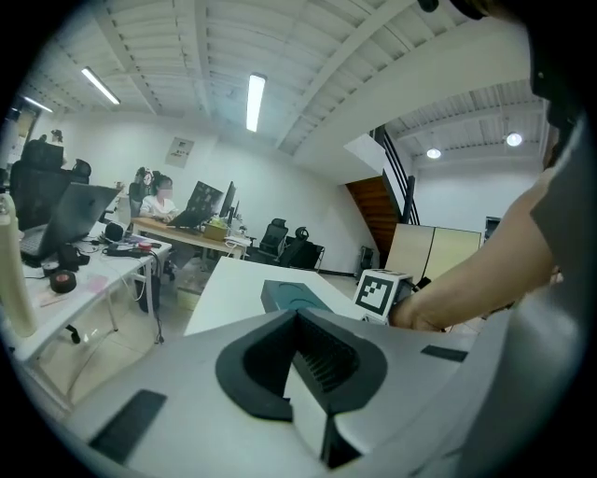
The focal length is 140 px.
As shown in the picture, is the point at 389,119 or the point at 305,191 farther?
the point at 305,191

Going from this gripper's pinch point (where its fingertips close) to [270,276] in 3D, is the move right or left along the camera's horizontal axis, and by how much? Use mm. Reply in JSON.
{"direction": "left", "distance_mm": 158}

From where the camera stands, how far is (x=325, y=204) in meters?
4.20

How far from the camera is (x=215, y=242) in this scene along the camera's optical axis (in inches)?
43.57

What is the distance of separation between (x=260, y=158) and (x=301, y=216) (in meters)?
1.88

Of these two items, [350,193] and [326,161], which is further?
[350,193]

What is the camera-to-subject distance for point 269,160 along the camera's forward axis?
10.907 ft

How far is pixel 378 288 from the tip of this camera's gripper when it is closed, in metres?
0.14

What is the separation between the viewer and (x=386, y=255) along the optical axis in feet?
17.21

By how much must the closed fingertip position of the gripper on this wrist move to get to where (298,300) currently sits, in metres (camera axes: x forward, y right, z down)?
(0.289, -0.010, 0.128)

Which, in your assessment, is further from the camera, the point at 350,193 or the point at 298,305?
the point at 350,193

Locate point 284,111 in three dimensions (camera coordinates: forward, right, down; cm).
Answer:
(213.9, -28.0, -242.5)

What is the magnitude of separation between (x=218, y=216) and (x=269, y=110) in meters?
2.43

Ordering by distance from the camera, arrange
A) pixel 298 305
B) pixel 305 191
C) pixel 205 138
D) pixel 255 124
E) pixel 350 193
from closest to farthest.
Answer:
pixel 298 305 → pixel 255 124 → pixel 205 138 → pixel 305 191 → pixel 350 193

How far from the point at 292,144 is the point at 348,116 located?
77.80 inches

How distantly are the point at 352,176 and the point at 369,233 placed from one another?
2752 millimetres

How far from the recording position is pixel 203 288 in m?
1.27

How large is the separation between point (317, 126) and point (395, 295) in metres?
3.18

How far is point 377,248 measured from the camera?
5.53 m

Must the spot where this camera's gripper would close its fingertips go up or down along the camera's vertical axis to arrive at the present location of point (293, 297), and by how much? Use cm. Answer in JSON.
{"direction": "down", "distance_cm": 12.2}

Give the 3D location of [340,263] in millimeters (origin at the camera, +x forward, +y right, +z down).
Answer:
(4756, 1431, 860)

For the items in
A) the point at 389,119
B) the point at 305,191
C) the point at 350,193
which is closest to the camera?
the point at 389,119

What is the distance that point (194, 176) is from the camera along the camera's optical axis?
253.2cm

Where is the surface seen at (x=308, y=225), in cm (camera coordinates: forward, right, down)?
(403.9, 24.7, -39.2)

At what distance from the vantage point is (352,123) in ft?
5.58

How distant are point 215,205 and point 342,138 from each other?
226.5cm

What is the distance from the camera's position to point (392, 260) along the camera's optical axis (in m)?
3.25
